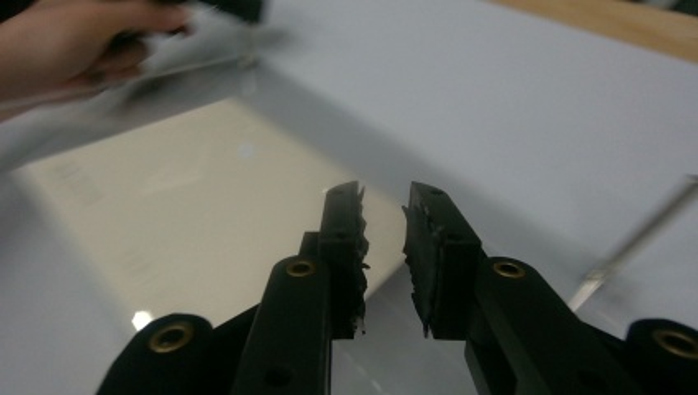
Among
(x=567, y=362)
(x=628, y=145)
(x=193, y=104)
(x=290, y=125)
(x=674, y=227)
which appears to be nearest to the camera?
(x=567, y=362)

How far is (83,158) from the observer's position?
0.266m

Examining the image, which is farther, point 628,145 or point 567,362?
point 628,145

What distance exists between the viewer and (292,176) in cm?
25.3

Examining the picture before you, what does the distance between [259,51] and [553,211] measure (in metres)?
0.287

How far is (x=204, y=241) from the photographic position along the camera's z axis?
226 mm

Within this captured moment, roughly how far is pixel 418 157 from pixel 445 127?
32 millimetres

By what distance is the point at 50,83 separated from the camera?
255 millimetres

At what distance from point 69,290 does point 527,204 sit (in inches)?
11.91

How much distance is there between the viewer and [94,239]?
22.5cm

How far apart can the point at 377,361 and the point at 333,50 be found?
0.261 metres

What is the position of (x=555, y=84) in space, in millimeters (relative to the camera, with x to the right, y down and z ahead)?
(151, -82, 257)

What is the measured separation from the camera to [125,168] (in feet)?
0.859

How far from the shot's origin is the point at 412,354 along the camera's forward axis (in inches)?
7.17

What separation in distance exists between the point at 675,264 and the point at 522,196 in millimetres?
79

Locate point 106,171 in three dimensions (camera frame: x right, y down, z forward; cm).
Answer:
(-17.7, -1.9, 26.0)

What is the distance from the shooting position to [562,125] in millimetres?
238

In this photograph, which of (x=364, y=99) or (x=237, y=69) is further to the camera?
(x=237, y=69)

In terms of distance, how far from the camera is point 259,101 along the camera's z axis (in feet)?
0.998

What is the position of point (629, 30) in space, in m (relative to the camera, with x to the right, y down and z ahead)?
(0.231, -0.137, 0.290)

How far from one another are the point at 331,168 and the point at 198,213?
0.095m

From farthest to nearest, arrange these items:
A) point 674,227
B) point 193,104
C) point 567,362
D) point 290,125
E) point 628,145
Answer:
point 193,104
point 290,125
point 628,145
point 674,227
point 567,362

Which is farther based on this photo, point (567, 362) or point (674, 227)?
point (674, 227)
